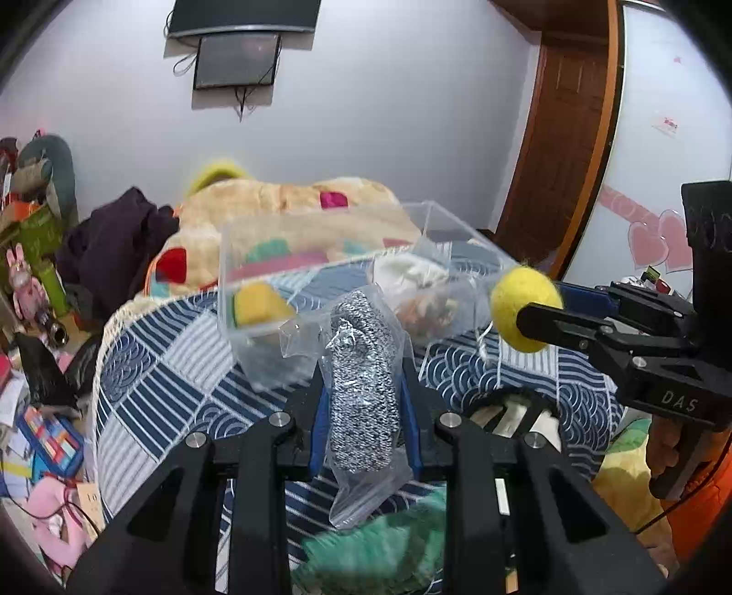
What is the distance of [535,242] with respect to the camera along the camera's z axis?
6.312 ft

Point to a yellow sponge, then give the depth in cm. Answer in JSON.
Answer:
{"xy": [260, 309], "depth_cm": 18.3}

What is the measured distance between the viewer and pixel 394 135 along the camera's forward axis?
4.977ft

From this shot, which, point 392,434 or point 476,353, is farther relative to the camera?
point 476,353

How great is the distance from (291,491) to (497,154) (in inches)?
96.61

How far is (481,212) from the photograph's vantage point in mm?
2237

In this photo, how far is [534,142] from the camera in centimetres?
171.8

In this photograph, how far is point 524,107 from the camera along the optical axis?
167.0 cm

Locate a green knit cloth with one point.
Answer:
(379, 549)

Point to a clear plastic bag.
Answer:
(361, 375)

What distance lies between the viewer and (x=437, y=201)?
1.974 metres

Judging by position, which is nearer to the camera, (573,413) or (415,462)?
(415,462)

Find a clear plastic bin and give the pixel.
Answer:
(256,256)

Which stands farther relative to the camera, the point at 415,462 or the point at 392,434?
the point at 392,434

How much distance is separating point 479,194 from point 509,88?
98.7 centimetres

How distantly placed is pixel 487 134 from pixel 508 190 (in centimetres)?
56.0

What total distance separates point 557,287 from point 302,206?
66.9 centimetres

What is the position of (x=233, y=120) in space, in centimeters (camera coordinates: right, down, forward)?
(-67.1, -88.3, 109.6)

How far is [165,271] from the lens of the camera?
0.485m

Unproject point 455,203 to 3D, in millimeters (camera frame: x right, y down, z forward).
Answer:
(700, -730, 2055)

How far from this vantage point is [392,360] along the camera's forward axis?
11.1cm
